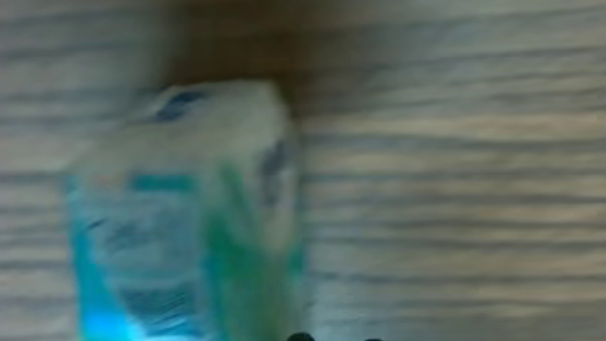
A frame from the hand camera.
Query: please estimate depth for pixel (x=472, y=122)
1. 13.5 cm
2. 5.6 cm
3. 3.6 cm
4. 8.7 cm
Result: 1.
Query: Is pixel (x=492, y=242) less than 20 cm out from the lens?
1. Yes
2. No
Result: 1.
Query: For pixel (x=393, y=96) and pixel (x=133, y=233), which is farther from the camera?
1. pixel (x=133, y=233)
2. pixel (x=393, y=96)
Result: 2.
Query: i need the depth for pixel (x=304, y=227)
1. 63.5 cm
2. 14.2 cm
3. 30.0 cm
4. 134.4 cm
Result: 2.
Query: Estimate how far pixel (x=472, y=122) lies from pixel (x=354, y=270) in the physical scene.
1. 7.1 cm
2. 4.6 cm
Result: 2.
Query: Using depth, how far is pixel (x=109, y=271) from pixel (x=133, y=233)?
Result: 0.8 cm
